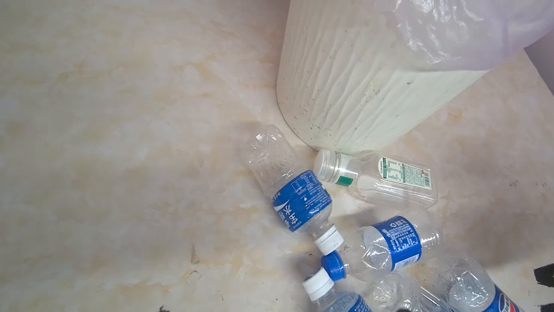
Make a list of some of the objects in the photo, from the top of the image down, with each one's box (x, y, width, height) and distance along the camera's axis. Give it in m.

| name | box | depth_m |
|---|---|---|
| clear plastic bottle | [246, 125, 97, 130] | 0.284 |
| clear plastic bottle | [314, 149, 124, 61] | 0.324 |
| clear plastic bottle | [321, 208, 121, 74] | 0.289 |

